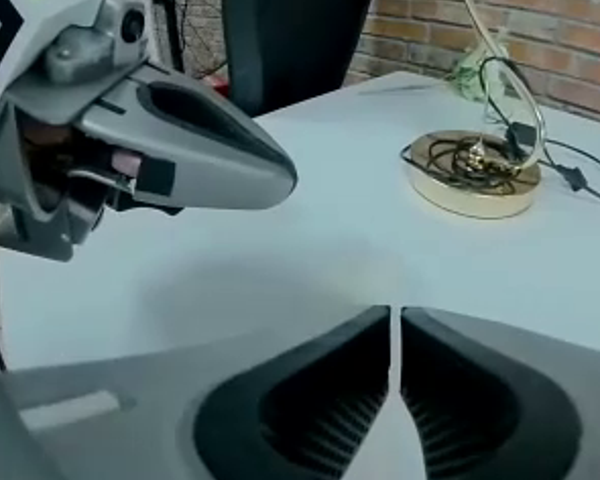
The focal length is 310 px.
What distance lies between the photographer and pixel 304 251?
0.27 m

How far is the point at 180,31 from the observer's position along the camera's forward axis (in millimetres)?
944

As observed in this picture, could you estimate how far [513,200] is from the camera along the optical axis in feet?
0.80

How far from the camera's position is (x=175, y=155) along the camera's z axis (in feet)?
0.43

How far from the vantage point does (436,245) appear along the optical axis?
24.9cm

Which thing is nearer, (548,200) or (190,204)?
(190,204)

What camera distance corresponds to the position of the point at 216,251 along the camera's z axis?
0.28 meters

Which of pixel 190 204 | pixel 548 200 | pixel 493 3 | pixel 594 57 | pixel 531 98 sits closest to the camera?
pixel 190 204

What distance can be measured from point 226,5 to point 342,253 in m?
0.34

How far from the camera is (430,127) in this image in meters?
0.41

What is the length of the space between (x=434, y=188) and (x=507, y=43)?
509mm

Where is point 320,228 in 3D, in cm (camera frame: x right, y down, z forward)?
(1.8, -1.0, 28.2)

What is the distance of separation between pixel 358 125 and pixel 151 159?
0.36 metres

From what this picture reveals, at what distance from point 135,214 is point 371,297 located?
0.24 meters

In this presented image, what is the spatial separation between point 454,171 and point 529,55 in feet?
1.57

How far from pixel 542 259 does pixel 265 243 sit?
0.24 metres

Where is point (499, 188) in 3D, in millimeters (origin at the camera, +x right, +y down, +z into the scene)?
(185, -42, 248)

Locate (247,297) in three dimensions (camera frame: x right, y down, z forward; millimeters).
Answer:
(-39, 42, 239)

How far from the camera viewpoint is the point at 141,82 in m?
0.15

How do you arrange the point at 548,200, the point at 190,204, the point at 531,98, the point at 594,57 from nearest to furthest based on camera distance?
1. the point at 190,204
2. the point at 531,98
3. the point at 548,200
4. the point at 594,57

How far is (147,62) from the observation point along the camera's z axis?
0.17m

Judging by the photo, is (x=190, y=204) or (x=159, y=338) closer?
(x=190, y=204)

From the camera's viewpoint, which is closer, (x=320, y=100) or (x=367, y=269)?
(x=367, y=269)
